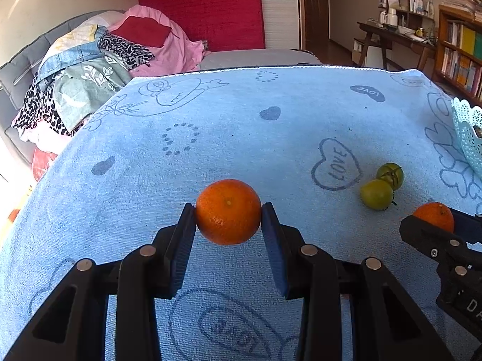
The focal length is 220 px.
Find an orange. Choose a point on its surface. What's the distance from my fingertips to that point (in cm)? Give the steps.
Where the fingertips would meet: pixel (228, 210), depth ≈ 13.1 cm
Orange: pixel (227, 208), depth ≈ 11.1 cm
Forward = object depth - fingertip depth = 11.1 - 13.1 = -2.0 cm
Right of the fingertips ≈ 0.0 cm
Down from the fingertips ≈ -0.6 cm
Straight-line distance = sqrt(forward^2 + right^2 + down^2) = sqrt((-2.0)^2 + 0.0^2 + (-0.6)^2) = 2.1 cm
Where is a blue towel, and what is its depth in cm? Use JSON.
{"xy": [304, 134], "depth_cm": 25.8}
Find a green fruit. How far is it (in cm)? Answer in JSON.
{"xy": [377, 193], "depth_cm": 15.4}
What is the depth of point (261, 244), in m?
0.156
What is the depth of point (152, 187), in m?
0.210
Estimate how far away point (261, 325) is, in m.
0.108
